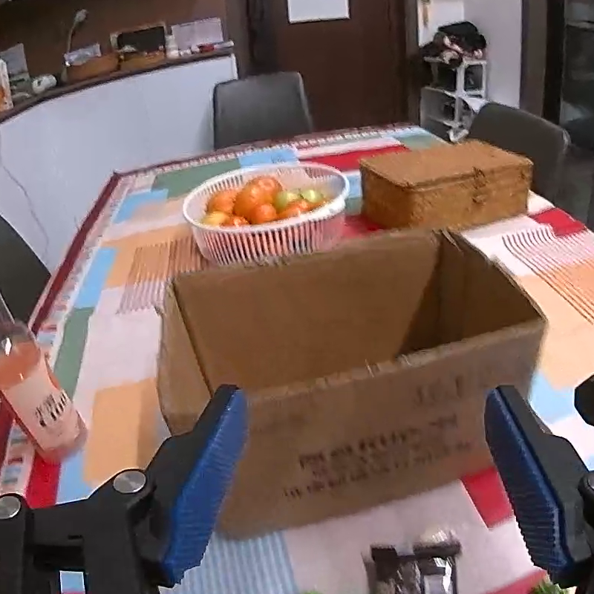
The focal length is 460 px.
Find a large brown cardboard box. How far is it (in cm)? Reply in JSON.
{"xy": [364, 353], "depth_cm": 41.8}
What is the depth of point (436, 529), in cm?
29.3
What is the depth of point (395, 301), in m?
0.400
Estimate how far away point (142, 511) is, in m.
0.069
